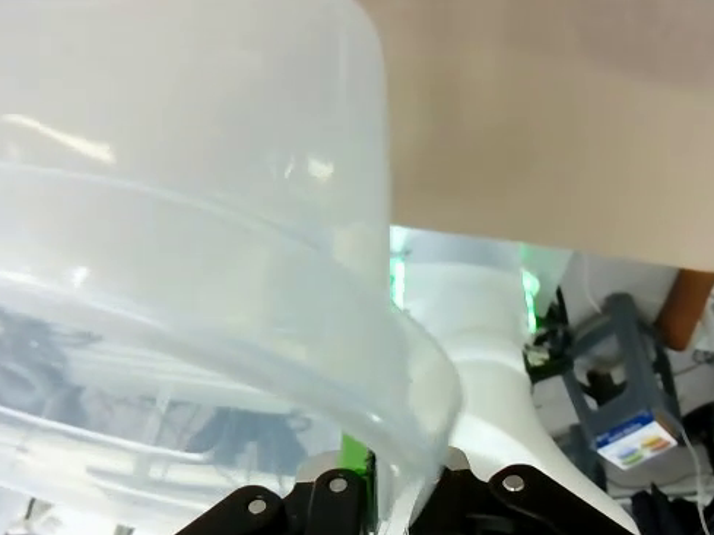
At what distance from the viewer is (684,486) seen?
2.10 meters

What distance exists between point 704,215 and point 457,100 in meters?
0.22

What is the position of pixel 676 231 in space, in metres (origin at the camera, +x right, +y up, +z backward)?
(0.256, 0.032, -0.372)

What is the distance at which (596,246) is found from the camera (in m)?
0.39

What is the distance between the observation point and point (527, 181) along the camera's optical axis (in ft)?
1.17

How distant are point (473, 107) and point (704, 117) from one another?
0.17 metres

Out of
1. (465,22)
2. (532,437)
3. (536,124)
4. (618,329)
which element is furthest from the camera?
(618,329)

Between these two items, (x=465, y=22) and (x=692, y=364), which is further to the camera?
(x=692, y=364)

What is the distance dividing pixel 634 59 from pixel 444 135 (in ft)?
0.45

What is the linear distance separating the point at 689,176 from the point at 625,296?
141.6 cm

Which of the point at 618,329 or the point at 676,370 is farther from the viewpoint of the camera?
the point at 676,370

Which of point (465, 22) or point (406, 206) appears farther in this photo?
point (406, 206)

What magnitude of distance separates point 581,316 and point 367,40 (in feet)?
5.29

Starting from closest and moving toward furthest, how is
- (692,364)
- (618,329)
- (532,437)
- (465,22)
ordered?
(465,22) → (532,437) → (618,329) → (692,364)

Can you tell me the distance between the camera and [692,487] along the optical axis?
6.776 ft

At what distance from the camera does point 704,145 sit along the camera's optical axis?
32.0 centimetres

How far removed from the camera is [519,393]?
1.349 ft

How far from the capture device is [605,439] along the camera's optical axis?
1354 millimetres

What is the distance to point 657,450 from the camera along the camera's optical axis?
137.4 cm

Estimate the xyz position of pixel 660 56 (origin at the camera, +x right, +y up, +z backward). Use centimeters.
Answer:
(19.4, 13.9, -28.4)

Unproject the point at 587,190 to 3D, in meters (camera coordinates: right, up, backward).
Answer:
(0.166, 0.057, -0.357)

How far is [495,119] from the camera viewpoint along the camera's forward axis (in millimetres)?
329

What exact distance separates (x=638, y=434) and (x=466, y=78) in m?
1.37
